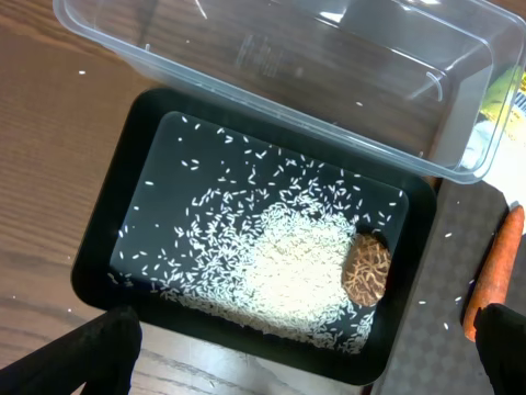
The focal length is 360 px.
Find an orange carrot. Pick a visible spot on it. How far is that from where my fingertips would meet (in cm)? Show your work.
Where the fingertips would meet: at (306, 324), depth ≈ 9.5 cm
Orange carrot: at (495, 274), depth ≈ 33.2 cm
Forward = object depth − fingertip depth = 33.2 − 9.5 = 23.7 cm
Right of the fingertips ≈ 17.5 cm
Down from the fingertips ≈ 3.8 cm
Total distance = √(forward² + right² + down²) = √(23.7² + 17.5² + 3.8²) = 29.7 cm
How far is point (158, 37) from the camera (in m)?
0.329
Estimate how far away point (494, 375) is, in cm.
8.8
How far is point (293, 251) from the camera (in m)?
0.333
